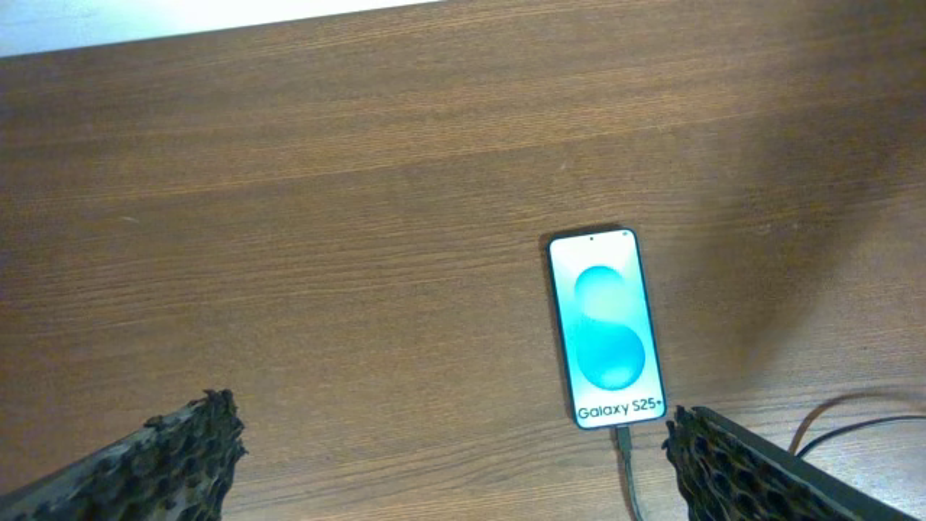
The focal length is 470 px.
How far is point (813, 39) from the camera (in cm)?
43.3
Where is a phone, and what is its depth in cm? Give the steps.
Position in the image: (596, 267)
Opposite edges: (589, 234), (622, 423)
Apparent size = √((622 − 589)² + (423 − 234)²) = 192 px
True size ≈ 15.8 cm
Distance from the camera = focal length × true size / apparent size = 470 × 15.8 / 192 = 38.7 cm
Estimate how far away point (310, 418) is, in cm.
38.9
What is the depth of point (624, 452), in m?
0.39
